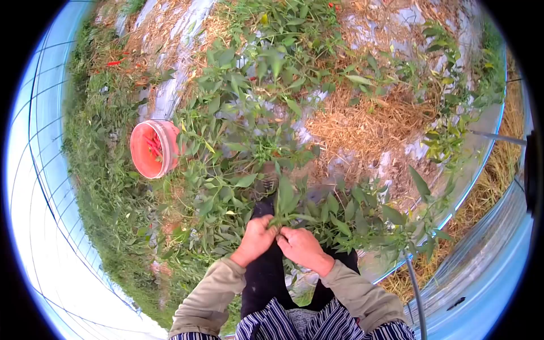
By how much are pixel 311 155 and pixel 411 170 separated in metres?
0.616

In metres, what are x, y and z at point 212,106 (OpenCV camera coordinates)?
(-0.219, -0.244, 0.570)

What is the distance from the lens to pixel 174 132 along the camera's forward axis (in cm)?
74.9

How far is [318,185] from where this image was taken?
2.887ft

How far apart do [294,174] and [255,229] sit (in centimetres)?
55.2

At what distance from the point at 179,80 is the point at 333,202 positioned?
1053mm

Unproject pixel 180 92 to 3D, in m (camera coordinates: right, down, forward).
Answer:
(-0.566, -0.503, 0.872)

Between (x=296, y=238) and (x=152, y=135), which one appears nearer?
(x=296, y=238)

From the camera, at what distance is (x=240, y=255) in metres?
0.322

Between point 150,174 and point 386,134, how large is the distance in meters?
1.214

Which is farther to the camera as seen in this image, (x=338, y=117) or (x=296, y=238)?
(x=338, y=117)

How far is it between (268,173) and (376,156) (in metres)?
0.564

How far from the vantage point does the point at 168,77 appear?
0.766 m

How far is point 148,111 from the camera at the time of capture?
97.3 cm

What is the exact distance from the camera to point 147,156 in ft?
2.645

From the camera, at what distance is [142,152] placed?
2.552ft

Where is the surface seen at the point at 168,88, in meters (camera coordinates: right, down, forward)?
(-0.644, -0.533, 0.834)

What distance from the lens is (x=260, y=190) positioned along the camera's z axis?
0.855 metres

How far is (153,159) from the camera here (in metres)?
0.837

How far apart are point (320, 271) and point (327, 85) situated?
2.101 feet

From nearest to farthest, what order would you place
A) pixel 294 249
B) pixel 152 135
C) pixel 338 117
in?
pixel 294 249
pixel 338 117
pixel 152 135

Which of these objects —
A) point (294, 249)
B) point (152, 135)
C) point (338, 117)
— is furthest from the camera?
point (152, 135)
